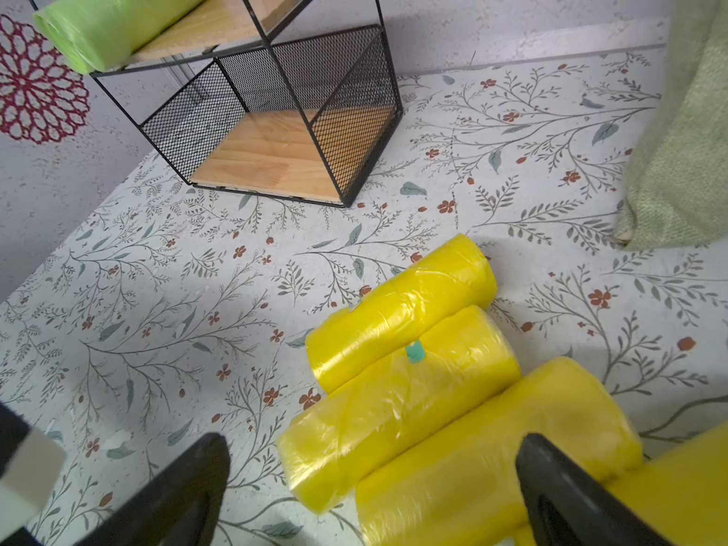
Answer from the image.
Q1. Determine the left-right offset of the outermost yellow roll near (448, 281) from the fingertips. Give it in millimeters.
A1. right 49 mm

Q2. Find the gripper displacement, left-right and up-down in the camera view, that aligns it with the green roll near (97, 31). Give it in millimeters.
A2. left 248 mm, up 144 mm

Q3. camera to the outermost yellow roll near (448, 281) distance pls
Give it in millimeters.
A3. 208 mm

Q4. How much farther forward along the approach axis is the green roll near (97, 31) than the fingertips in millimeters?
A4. 274 mm

